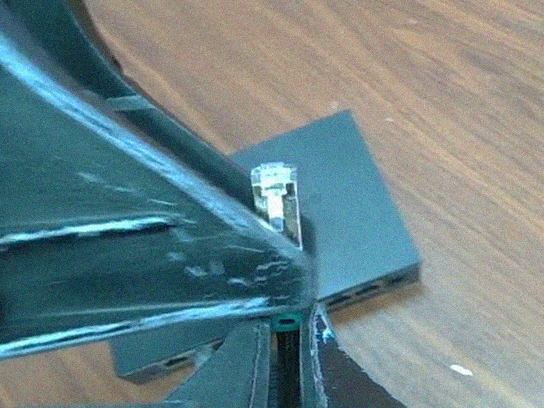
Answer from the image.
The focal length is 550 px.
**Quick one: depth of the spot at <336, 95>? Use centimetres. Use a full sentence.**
The distance from the camera to the spot at <336, 95> is 34.3 centimeters.

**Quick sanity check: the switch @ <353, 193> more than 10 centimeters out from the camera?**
yes

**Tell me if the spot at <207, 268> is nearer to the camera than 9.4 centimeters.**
no

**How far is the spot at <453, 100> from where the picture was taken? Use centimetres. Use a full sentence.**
The estimated depth of the spot at <453, 100> from the camera is 32.2 centimeters.

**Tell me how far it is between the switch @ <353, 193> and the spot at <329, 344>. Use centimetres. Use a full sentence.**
The switch @ <353, 193> and the spot at <329, 344> sit about 17.2 centimeters from each other.

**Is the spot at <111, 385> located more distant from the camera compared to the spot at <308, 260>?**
yes

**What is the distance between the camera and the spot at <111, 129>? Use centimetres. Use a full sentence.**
The distance between the camera and the spot at <111, 129> comes out to 11.8 centimeters.

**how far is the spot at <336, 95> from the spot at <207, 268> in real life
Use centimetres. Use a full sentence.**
The spot at <207, 268> and the spot at <336, 95> sit about 24.0 centimeters from each other.

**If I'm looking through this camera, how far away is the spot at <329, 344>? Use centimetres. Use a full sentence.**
The distance between the lens and the spot at <329, 344> is 11.4 centimeters.

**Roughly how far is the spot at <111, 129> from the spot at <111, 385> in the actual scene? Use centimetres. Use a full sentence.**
Between the spot at <111, 129> and the spot at <111, 385>, the distance is 20.9 centimeters.

